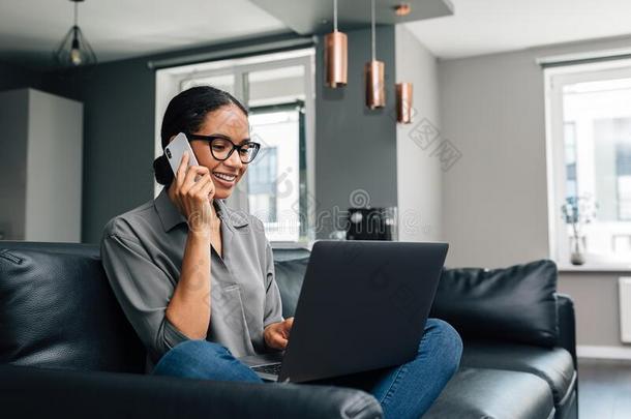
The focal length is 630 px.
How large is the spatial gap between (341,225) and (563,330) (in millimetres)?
2255

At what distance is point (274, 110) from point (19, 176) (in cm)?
220

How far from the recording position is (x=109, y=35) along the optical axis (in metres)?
5.01

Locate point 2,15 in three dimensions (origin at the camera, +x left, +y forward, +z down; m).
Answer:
(2.25, 4.55, -1.40)

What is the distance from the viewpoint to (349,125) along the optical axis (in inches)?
180

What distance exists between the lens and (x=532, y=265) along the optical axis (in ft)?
8.60

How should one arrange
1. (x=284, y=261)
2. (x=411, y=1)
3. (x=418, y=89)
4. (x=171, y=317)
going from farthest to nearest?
(x=418, y=89)
(x=411, y=1)
(x=284, y=261)
(x=171, y=317)

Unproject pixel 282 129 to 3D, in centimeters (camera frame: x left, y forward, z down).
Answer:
(27, 514, -65)

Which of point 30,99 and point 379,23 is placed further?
point 30,99

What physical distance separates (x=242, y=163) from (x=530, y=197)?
4.01 m

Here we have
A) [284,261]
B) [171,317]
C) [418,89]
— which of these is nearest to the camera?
[171,317]

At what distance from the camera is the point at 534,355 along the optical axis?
2289 mm

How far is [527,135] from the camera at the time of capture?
5.05m

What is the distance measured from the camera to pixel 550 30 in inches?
182

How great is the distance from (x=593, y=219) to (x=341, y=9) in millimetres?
2622

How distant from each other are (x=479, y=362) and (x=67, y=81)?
509 cm

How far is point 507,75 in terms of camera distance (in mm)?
5121

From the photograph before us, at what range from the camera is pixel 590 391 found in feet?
11.7

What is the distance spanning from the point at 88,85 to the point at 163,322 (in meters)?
5.18

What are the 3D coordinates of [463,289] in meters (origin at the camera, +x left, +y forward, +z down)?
(-0.61, 2.60, 0.33)

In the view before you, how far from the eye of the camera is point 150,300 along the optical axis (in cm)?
124

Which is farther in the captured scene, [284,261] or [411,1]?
[411,1]

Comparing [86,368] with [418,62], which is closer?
[86,368]
